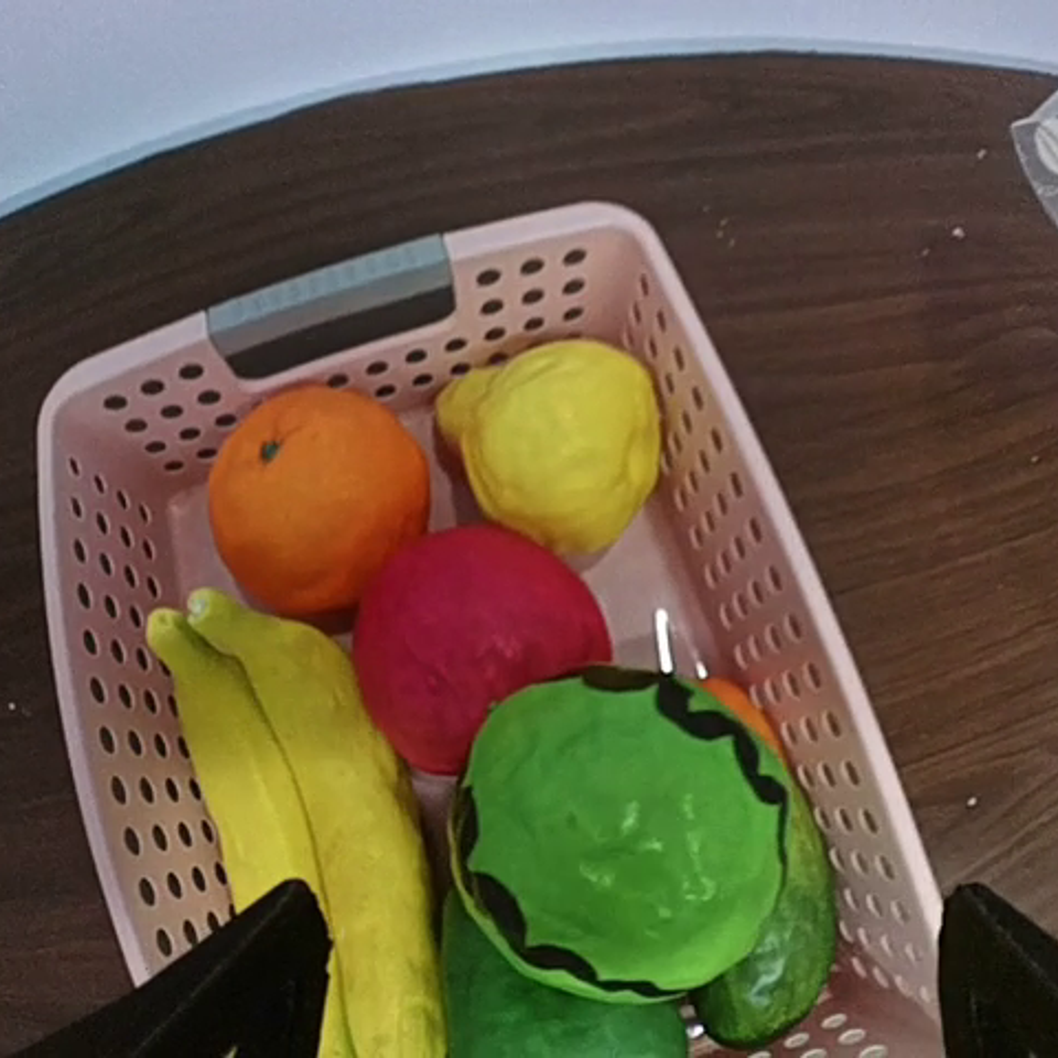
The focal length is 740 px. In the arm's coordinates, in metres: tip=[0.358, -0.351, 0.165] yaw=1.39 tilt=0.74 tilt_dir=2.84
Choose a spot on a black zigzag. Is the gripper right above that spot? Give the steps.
Black zigzag: at (618, 827)
Spot straight below the gripper: (609, 894)
Gap right in the picture ~ 0.002 m
Gap up in the picture ~ 0.014 m
Picture right, in the arm's axes = (cos(yaw), sin(yaw)) = (cos(1.39), sin(1.39)) = (0.180, 0.984)
Picture up, in the arm's axes = (-sin(yaw), cos(yaw)) = (-0.984, 0.180)
Move = gap right * picture right + gap up * picture up = 0.002 * (0.180, 0.984) + 0.014 * (-0.984, 0.180) = (-0.013, 0.004) m
New position = tip + move = (0.358, -0.351) + (-0.013, 0.004) = (0.345, -0.347) m
Distance to move = sqrt((-0.013)**2 + 0.004**2) = 0.014 m
Lined up (within 0.02 m)? 0.014 < 0.02, so yes
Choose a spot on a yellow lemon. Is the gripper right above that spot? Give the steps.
Yellow lemon: at (556, 441)
Spot straight below the gripper: (609, 894)
Gap right in the picture ~ -0.013 m
Gap up in the picture ~ 0.121 m
Picture right, in the arm's axes = (cos(yaw), sin(yaw)) = (cos(1.39), sin(1.39)) = (0.180, 0.984)
Picture up, in the arm's axes = (-sin(yaw), cos(yaw)) = (-0.984, 0.180)
Move = gap right * picture right + gap up * picture up = -0.013 * (0.180, 0.984) + 0.121 * (-0.984, 0.180) = (-0.121, 0.009) m
New position = tip + move = (0.358, -0.351) + (-0.121, 0.009) = (0.237, -0.342) m
Distance to move = sqrt((-0.121)**2 + 0.009**2) = 0.121 m
Lined up (within 0.02 m)? 0.121 >= 0.02, so no
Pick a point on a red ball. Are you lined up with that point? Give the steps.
Red ball: at (463, 640)
Spot straight below the gripper: (609, 894)
Gap right in the picture ~ -0.036 m
Gap up in the picture ~ 0.058 m
Picture right, in the arm's axes = (cos(yaw), sin(yaw)) = (cos(1.39), sin(1.39)) = (0.180, 0.984)
Picture up, in the arm's axes = (-sin(yaw), cos(yaw)) = (-0.984, 0.180)
Move = gap right * picture right + gap up * picture up = -0.036 * (0.180, 0.984) + 0.058 * (-0.984, 0.180) = (-0.064, -0.025) m
New position = tip + move = (0.358, -0.351) + (-0.064, -0.025) = (0.294, -0.376) m
Distance to move = sqrt((-0.064)**2 + (-0.025)**2) = 0.069 m
Lined up (within 0.02 m)? 0.069 >= 0.02, so no
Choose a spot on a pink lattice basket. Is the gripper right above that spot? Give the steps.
Pink lattice basket: at (95, 662)
Spot straight below the gripper: (609, 894)
Gap right in the picture ~ -0.151 m
Gap up in the picture ~ 0.046 m
Picture right, in the arm's axes = (cos(yaw), sin(yaw)) = (cos(1.39), sin(1.39)) = (0.180, 0.984)
Picture up, in the arm's axes = (-sin(yaw), cos(yaw)) = (-0.984, 0.180)
Move = gap right * picture right + gap up * picture up = -0.151 * (0.180, 0.984) + 0.046 * (-0.984, 0.180) = (-0.072, -0.140) m
New position = tip + move = (0.358, -0.351) + (-0.072, -0.140) = (0.286, -0.491) m
Distance to move = sqrt((-0.072)**2 + (-0.140)**2) = 0.157 m
Lined up (within 0.02 m)? 0.157 >= 0.02, so no
